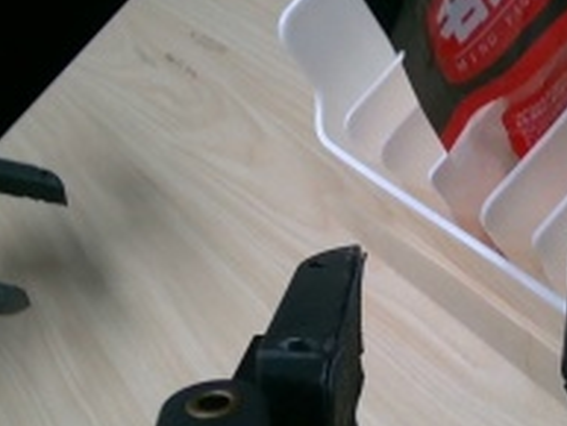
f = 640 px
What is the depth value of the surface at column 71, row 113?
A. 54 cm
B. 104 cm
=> A
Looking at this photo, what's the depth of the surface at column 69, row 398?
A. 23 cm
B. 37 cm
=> B
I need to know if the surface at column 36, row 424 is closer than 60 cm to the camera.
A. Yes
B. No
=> A
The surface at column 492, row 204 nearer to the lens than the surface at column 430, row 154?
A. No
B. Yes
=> B
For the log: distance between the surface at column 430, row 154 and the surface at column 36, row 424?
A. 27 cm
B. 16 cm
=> A
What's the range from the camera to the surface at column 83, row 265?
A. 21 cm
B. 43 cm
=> B
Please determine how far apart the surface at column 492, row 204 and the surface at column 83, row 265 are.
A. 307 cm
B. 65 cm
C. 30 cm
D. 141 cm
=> C
